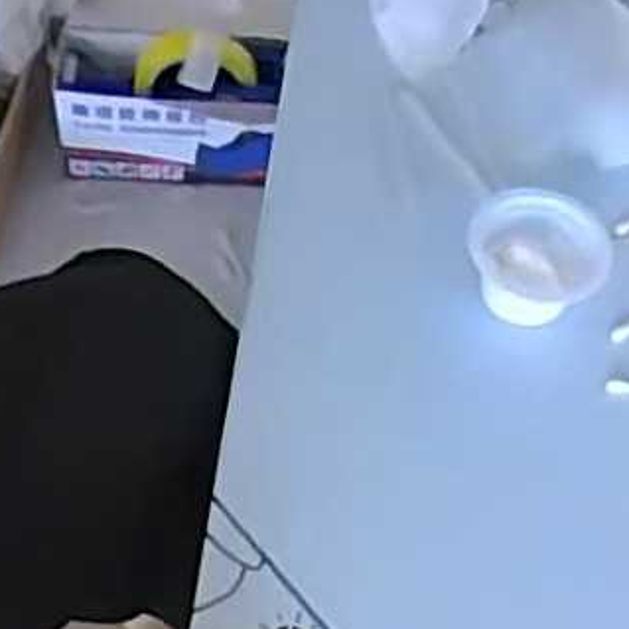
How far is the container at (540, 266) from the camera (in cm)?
47.3
